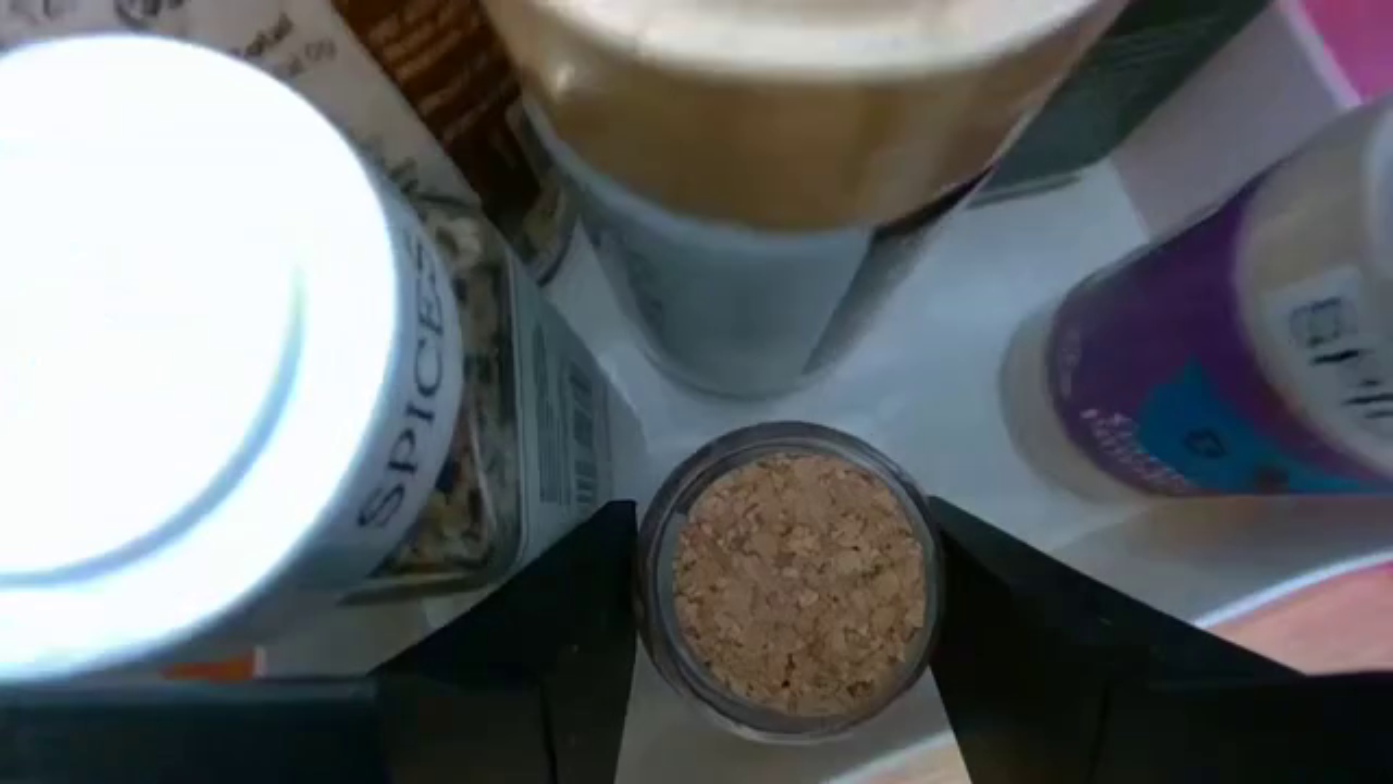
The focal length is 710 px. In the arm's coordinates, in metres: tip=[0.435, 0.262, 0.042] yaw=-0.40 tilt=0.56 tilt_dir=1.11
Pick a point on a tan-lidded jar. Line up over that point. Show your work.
Tan-lidded jar: pixel (806, 88)
Spot straight below the gripper: (767, 522)
Error right in the picture: about -0.006 m (measured parallel to the ground, though from here the point appears right of the landing spot)
Error up in the picture: about 0.026 m
Picture right, in the arm's axes = (cos(yaw), sin(yaw)) = (cos(-0.40), sin(-0.40)) = (0.921, -0.389)
Picture up, in the arm's axes = (-sin(yaw), cos(yaw)) = (0.389, 0.921)
Move = error right * picture right + error up * picture up = -0.006 * (0.921, -0.389) + 0.026 * (0.389, 0.921) = (0.005, 0.026) m
Goal = tip + move = (0.435, 0.262) + (0.005, 0.026) = (0.440, 0.288) m
Distance to move = sqrt(0.005^2 + 0.026^2) = 0.026 m
Already lined up (within 0.02 m)? 0.026 >= 0.02, so no
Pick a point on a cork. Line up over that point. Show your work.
Cork: pixel (797, 584)
Spot straight below the gripper: (767, 522)
Error right in the picture: about 0.000 m
Error up in the picture: about -0.009 m
Picture right, in the arm's axes = (cos(yaw), sin(yaw)) = (cos(-0.40), sin(-0.40)) = (0.921, -0.389)
Picture up, in the arm's axes = (-sin(yaw), cos(yaw)) = (0.389, 0.921)
Move = error right * picture right + error up * picture up = 0.000 * (0.921, -0.389) + (-0.009) * (0.389, 0.921) = (-0.004, -0.008) m
Goal = tip + move = (0.435, 0.262) + (-0.004, -0.008) = (0.431, 0.254) m
Distance to move = sqrt((-0.004)^2 + (-0.008)^2) = 0.009 m
Already lined up (within 0.02 m)? 0.009 < 0.02, so yes
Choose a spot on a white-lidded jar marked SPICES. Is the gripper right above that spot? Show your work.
White-lidded jar marked SPICES: pixel (151, 327)
Spot straight below the gripper: (767, 522)
Error right in the picture: about -0.050 m
Error up in the picture: about 0.010 m
Picture right, in the arm's axes = (cos(yaw), sin(yaw)) = (cos(-0.40), sin(-0.40)) = (0.921, -0.389)
Picture up, in the arm's axes = (-sin(yaw), cos(yaw)) = (0.389, 0.921)
Move = error right * picture right + error up * picture up = -0.050 * (0.921, -0.389) + 0.010 * (0.389, 0.921) = (-0.042, 0.029) m
Goal = tip + move = (0.435, 0.262) + (-0.042, 0.029) = (0.393, 0.291) m
Distance to move = sqrt((-0.042)^2 + 0.029^2) = 0.051 m
Lined up (within 0.02 m)? 0.051 >= 0.02, so no
